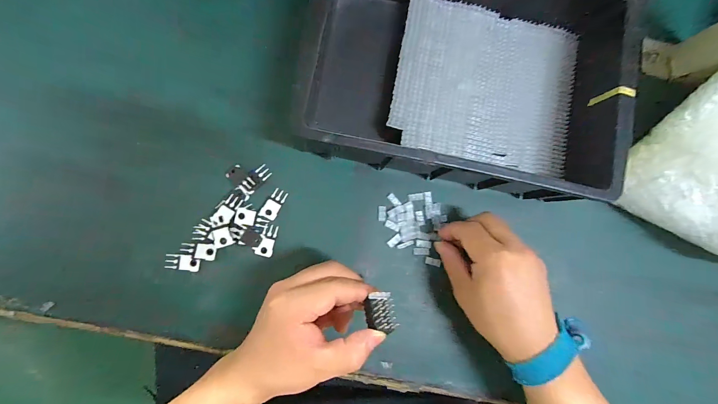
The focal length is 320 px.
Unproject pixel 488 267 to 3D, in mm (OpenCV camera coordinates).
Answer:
(109, 55, 267)

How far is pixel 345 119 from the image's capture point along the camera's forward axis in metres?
0.335

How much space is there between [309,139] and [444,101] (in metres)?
0.142

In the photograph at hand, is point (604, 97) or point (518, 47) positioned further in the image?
point (518, 47)

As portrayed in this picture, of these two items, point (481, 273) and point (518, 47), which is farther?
point (518, 47)

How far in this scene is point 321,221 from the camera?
1.074 ft

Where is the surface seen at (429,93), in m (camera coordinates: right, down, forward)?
(0.070, -0.109, 0.319)

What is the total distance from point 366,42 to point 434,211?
19.4 cm

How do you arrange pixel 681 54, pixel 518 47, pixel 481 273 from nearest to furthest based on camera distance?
pixel 481 273 → pixel 518 47 → pixel 681 54

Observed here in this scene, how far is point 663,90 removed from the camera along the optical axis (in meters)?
0.366

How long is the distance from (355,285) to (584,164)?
24.7cm

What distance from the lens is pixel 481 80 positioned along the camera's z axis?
0.326m

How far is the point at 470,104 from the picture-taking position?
1.060ft

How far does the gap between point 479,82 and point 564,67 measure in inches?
4.00

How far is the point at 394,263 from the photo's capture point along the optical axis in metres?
0.330

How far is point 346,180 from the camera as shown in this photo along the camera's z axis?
33.2 cm

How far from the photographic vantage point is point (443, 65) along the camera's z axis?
324 mm

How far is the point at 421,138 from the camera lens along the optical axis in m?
0.312

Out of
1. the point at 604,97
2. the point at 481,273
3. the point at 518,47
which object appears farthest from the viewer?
the point at 518,47

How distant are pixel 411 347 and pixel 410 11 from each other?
344mm

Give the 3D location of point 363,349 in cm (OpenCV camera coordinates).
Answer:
(0.3, 11.0, 23.8)

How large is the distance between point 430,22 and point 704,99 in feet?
0.947

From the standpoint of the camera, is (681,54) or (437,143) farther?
(681,54)
